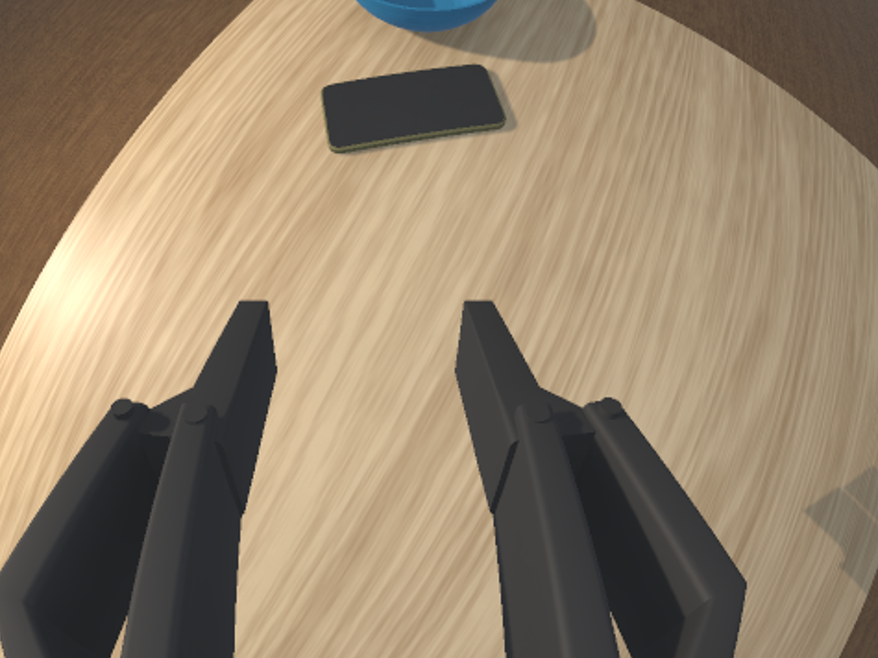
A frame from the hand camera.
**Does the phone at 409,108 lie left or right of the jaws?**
right

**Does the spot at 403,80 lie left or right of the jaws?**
right

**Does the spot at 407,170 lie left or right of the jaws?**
right

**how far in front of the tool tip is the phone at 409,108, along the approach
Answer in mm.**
roughly 304 mm

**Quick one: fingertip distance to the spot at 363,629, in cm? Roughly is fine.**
roughly 28 cm

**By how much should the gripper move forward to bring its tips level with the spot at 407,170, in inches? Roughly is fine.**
roughly 11 in

